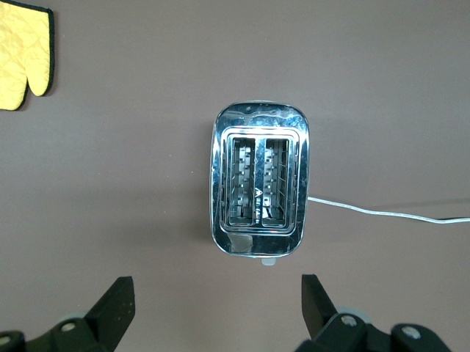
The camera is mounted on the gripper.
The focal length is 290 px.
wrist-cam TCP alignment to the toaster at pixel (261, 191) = right by 53 mm, then up by 5 mm
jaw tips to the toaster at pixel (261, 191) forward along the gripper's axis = 288 mm
